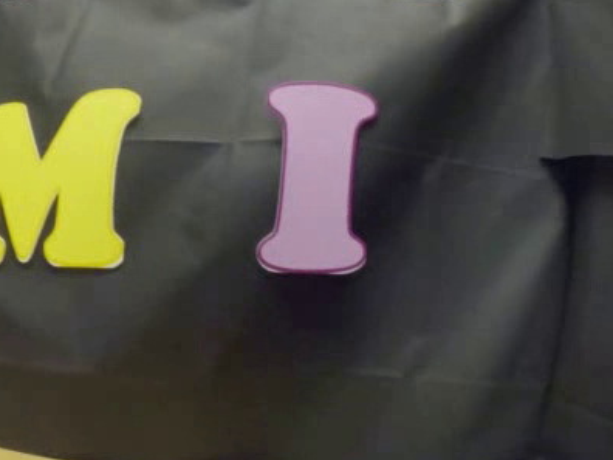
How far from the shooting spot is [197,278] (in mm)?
759

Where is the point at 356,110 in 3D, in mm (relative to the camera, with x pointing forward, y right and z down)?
(802, 77, -222)

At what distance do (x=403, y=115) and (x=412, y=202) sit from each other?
16.7 cm

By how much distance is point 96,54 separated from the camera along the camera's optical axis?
0.79 m

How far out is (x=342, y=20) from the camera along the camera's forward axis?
0.83 m

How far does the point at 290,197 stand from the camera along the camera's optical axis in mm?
780

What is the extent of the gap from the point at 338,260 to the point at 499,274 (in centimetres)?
28.3

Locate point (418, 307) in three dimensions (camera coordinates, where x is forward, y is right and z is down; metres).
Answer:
(0.800, 0.182, 0.137)

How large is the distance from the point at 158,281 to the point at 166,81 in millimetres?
371

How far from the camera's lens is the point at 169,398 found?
29.16 inches

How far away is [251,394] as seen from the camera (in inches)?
29.71

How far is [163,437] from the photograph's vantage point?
28.84 inches

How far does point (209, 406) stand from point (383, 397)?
0.28 metres

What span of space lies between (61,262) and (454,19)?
81.4 cm

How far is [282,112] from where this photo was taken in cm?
79.1

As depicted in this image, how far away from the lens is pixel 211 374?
29.55 inches

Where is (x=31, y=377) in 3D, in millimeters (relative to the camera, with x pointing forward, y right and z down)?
(717, -457, 241)

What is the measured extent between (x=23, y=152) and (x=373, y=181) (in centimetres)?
58.0
